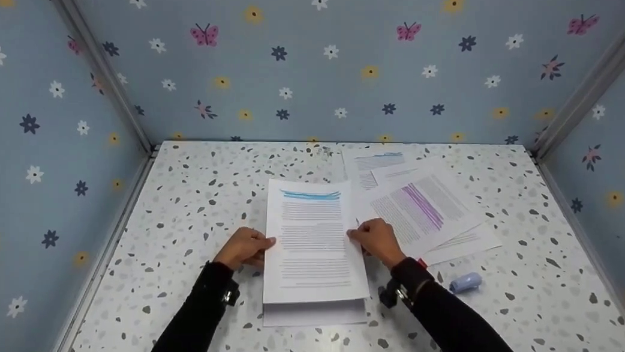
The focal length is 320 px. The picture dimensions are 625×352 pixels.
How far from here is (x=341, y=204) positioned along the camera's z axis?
0.773 metres

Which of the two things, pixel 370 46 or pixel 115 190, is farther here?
pixel 115 190

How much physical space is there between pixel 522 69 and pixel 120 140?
3.497ft

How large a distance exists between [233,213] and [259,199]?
76mm

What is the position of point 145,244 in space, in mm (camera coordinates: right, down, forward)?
(-401, 165, 752)

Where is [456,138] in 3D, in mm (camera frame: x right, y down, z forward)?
(431, -112, 954)

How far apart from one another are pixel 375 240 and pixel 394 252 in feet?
0.141

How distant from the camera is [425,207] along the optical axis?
81.8 centimetres

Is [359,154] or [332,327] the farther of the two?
[359,154]

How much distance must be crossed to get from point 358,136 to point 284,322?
0.554 m

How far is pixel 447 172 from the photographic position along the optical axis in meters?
0.891

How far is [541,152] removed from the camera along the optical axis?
95.4cm

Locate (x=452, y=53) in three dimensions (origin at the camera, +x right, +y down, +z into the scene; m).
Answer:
(0.329, -0.289, 0.747)

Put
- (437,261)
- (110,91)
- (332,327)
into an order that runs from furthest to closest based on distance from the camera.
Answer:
1. (110,91)
2. (437,261)
3. (332,327)

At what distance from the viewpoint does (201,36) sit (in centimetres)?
72.6

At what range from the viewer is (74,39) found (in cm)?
69.1

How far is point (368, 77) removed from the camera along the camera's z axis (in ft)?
2.623

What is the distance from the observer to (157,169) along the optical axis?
90.3 centimetres

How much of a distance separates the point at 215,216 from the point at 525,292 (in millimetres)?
728

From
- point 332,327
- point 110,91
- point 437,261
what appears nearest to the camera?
point 332,327

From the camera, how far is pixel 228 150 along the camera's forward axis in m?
0.945

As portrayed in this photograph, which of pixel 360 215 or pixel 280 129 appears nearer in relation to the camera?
pixel 360 215

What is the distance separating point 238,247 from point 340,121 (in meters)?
0.480
